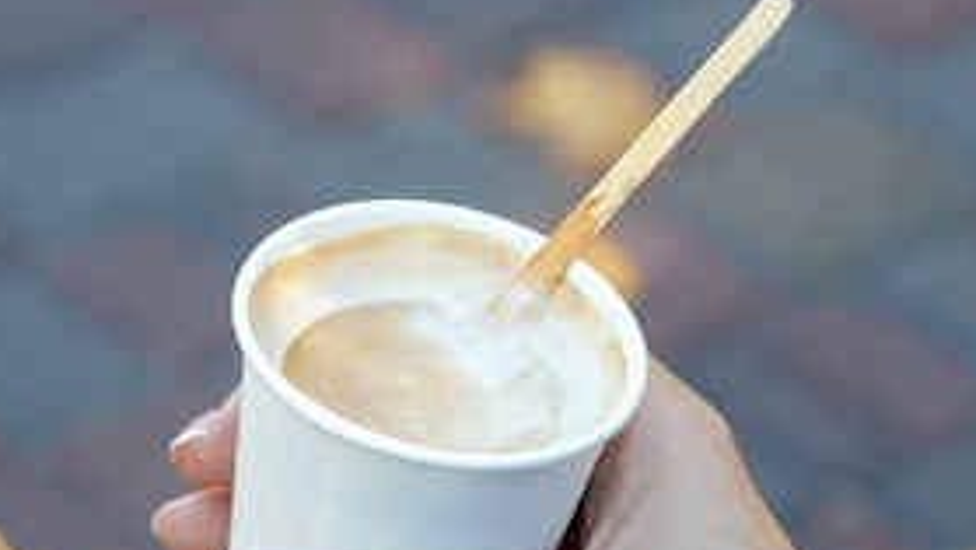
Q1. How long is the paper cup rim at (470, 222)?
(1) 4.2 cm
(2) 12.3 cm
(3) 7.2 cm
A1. (3) 7.2 cm

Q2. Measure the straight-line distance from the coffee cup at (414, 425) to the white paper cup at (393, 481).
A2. 2.5 cm.

